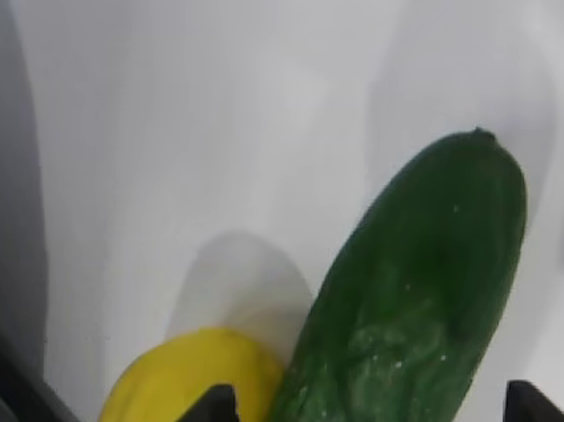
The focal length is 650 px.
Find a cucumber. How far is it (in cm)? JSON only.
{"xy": [396, 382], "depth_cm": 15.2}
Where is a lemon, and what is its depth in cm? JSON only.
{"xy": [163, 388], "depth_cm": 18.4}
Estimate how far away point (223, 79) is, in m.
0.199
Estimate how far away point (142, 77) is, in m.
0.211
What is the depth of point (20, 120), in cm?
23.4
